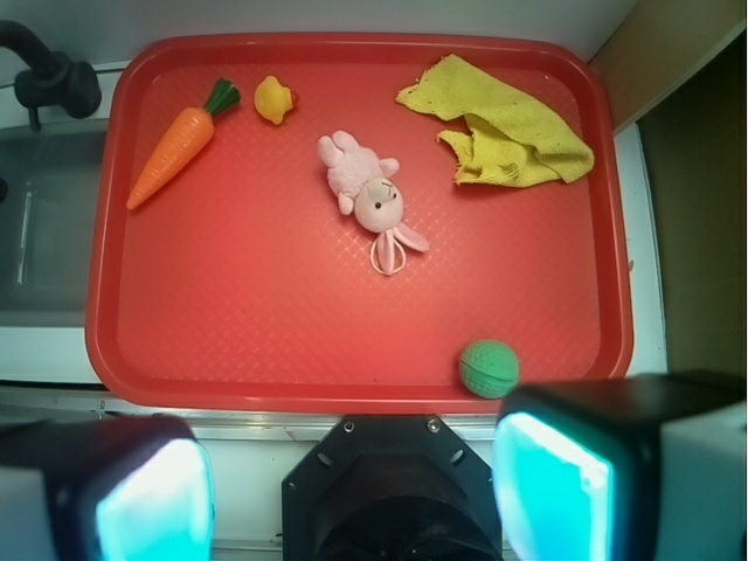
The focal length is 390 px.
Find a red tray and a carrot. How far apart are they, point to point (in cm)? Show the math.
Red tray: at (350, 351), depth: about 29.2 cm
Carrot: at (174, 153), depth: about 29.2 cm
Gap across the image: about 20.3 cm
Depth gap = 29.2 - 29.2 = 0.0 cm
Distance = sqrt(gap across the image^2 + depth gap^2) = sqrt(20.3^2 + 0.0^2) = 20.3 cm
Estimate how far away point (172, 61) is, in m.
0.320
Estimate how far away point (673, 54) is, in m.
0.246
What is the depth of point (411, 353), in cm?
29.2
